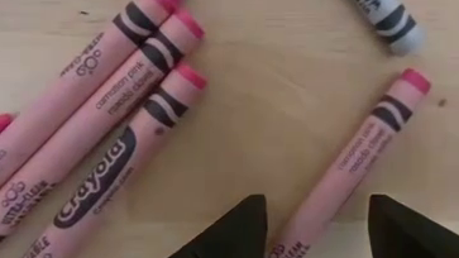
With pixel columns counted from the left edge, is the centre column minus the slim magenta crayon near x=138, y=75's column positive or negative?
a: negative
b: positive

b

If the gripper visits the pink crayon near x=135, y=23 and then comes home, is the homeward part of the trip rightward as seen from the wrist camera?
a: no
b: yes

b

